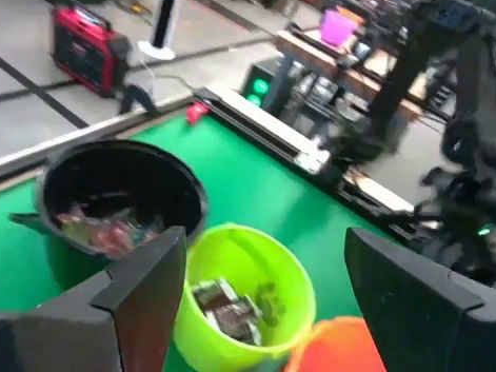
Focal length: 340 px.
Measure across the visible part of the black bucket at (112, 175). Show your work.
True size ≈ 17.6 cm
Edge pixels: (35, 204), (202, 186)
Size in the image = √((202 − 35)² + (204 − 186)²) = 168 px
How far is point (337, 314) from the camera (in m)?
0.519
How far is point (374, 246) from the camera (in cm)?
9.0
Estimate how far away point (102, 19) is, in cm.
213.2
